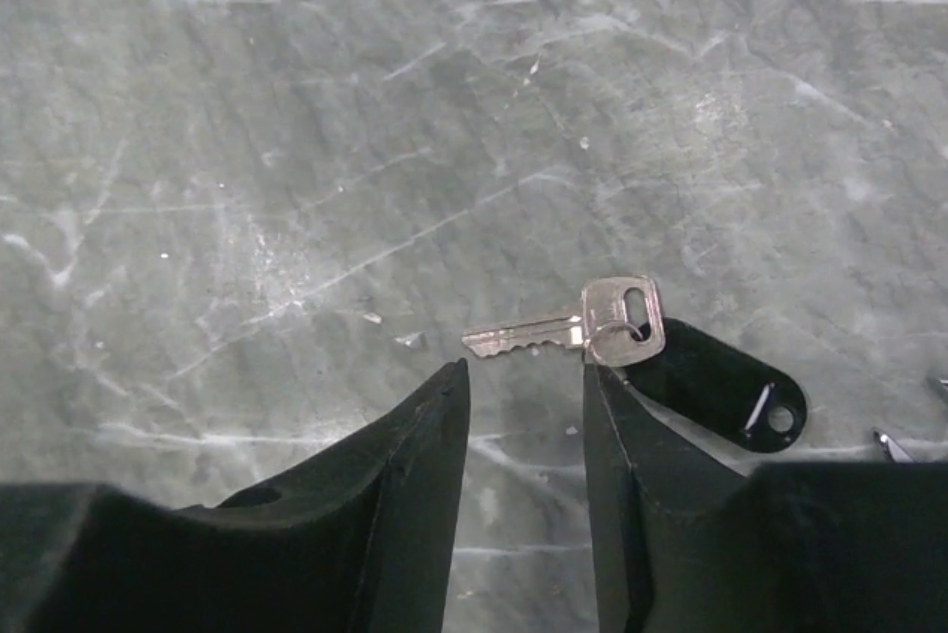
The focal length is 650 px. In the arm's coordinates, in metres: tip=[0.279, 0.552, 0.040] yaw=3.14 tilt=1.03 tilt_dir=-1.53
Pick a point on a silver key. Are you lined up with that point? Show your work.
Silver key: pixel (594, 326)
Going straight down, the gripper lands at: (537, 382)
Offset right in the image: about 0.015 m
Offset up in the image: about 0.015 m
Image right, in the arm's axes = (cos(yaw), sin(yaw)) = (cos(3.14), sin(3.14)) = (-1.000, 0.002)
Image up, in the arm's axes = (-sin(yaw), cos(yaw)) = (-0.002, -1.000)
Move = offset right * image right + offset up * image up = 0.015 * (-1.000, 0.002) + 0.015 * (-0.002, -1.000) = (-0.015, -0.015) m
Goal = tip + move = (0.279, 0.552) + (-0.015, -0.015) = (0.264, 0.537) m
Distance to move = sqrt((-0.015)^2 + (-0.015)^2) = 0.021 m
Lined up (within 0.02 m)? 0.021 >= 0.02, so no
